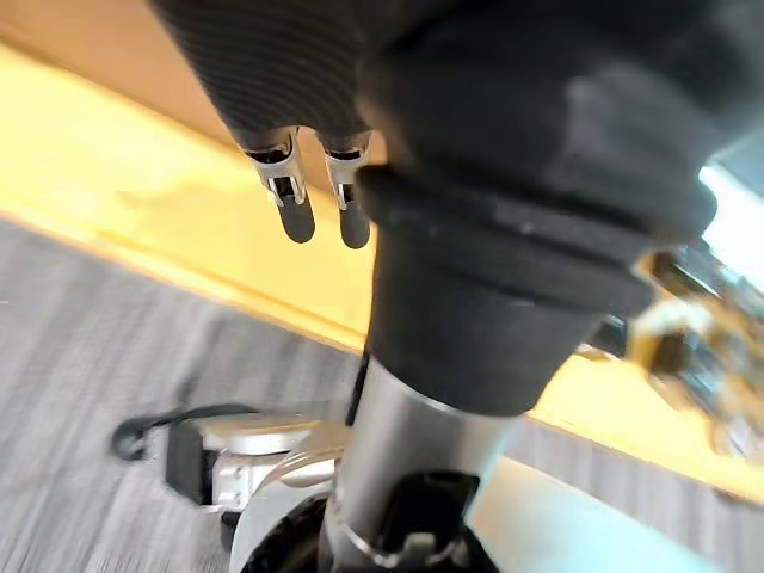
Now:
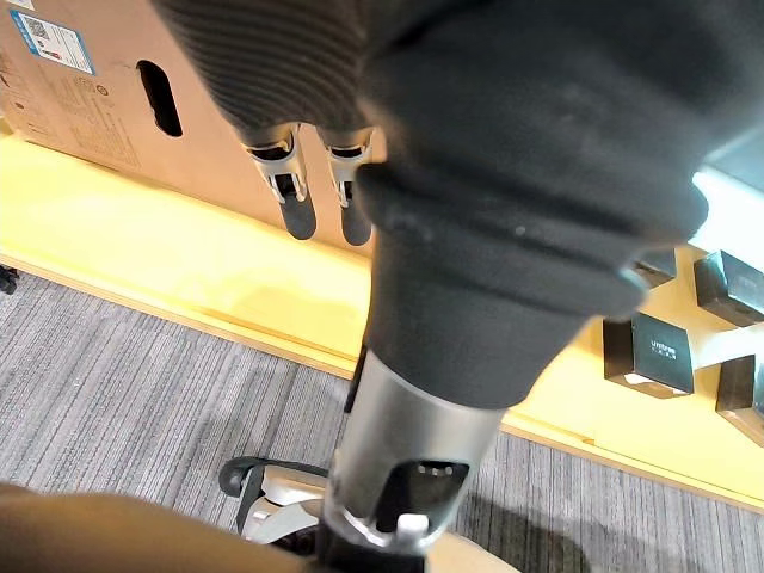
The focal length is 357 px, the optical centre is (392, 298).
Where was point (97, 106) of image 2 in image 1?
out of view
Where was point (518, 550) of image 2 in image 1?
hidden
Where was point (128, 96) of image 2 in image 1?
out of view
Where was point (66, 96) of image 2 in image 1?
out of view
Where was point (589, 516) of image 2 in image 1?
hidden
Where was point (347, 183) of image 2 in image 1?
on the gripper
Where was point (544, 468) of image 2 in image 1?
hidden
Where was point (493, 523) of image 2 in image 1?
hidden
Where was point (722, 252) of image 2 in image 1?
hidden
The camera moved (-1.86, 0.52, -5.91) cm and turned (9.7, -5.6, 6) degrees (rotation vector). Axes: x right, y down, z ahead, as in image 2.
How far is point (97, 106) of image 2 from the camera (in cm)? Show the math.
Match in image 1: out of view, so can't triangulate
Estimated depth ≈ 33.3 cm
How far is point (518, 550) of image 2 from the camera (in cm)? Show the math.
Match in image 1: hidden, so can't triangulate
Estimated depth ≈ 56.6 cm
